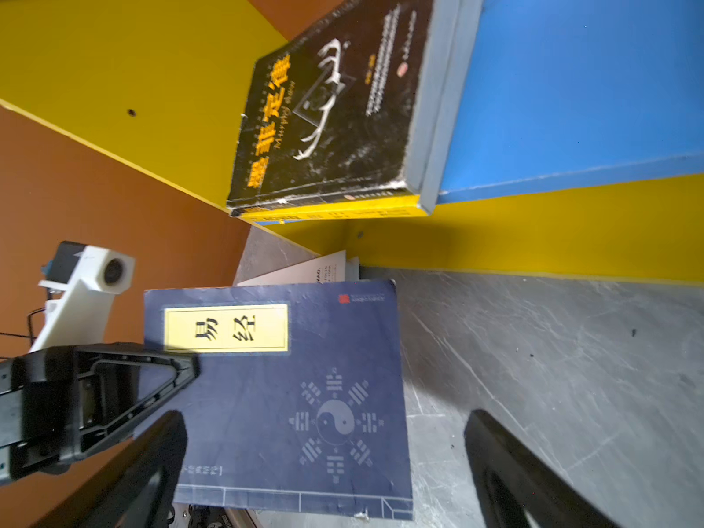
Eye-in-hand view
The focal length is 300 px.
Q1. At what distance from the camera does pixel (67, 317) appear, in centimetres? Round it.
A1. 20 cm

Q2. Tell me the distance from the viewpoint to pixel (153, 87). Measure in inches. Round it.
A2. 9 in

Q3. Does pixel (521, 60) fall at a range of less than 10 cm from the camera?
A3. no

